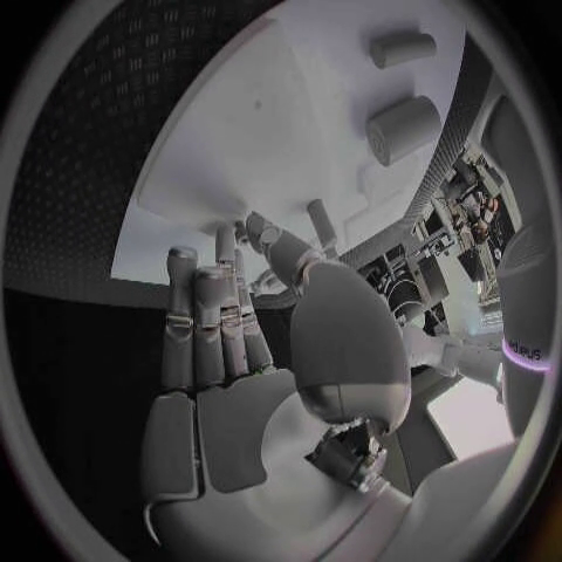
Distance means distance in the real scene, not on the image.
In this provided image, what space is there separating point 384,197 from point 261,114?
0.204 meters

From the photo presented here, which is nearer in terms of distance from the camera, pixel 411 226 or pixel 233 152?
pixel 233 152

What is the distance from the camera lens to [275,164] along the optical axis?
99 millimetres

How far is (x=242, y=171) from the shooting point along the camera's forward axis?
9.3 cm

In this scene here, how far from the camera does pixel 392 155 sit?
8.2 centimetres

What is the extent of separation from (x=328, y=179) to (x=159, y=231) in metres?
0.156

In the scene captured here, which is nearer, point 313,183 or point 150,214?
point 150,214

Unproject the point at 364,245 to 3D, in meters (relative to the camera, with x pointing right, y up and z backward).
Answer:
(0.237, 0.076, -0.384)

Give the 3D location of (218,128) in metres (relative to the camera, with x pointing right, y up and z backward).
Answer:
(-0.031, 0.065, -0.065)

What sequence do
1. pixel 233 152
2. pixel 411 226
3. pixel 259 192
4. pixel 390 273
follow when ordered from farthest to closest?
pixel 390 273
pixel 411 226
pixel 259 192
pixel 233 152

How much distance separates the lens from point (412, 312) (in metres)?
1.006

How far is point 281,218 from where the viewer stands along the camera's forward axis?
14.9cm

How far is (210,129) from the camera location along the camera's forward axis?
0.210ft

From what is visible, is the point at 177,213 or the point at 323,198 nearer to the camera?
the point at 177,213

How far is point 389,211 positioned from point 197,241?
1.036ft

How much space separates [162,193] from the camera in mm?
79

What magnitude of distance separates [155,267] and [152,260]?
0.47 inches

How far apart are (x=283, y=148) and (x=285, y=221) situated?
69mm

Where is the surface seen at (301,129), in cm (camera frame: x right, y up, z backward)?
(1.6, 8.0, -8.5)

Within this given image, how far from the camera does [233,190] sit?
0.336ft

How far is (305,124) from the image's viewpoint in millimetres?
83

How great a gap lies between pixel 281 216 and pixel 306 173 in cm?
4.1

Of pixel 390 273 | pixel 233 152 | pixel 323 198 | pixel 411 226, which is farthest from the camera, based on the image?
pixel 390 273
